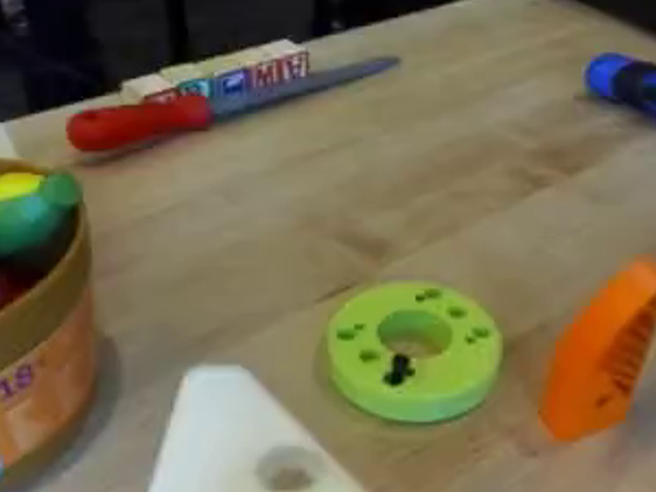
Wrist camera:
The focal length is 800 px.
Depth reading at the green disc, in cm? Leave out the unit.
41.7
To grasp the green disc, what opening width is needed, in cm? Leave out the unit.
8.6
